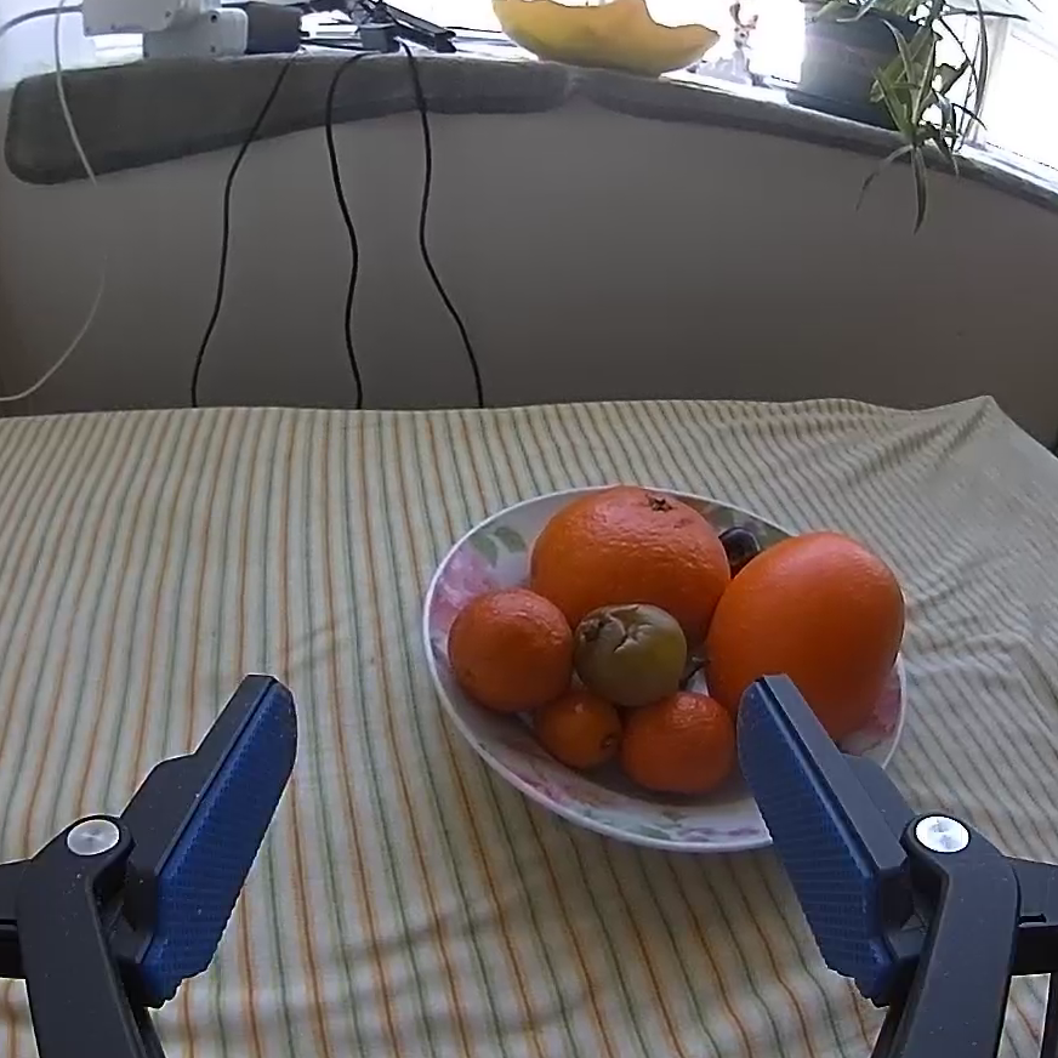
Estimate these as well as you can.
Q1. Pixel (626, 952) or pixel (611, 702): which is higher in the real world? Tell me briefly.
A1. It's pixel (611, 702).

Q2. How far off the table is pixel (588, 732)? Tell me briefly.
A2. Its height is 32 mm.

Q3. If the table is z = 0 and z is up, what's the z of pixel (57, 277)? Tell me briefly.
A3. It's 40 mm up.

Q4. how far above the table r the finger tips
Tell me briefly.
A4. The tips are 110 mm up.

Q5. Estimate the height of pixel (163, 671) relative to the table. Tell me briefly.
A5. It's 0 mm up.

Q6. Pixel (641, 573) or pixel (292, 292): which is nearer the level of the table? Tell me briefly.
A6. Pixel (292, 292) is lower.

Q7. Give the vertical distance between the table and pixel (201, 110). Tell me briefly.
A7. It's 157 mm up.

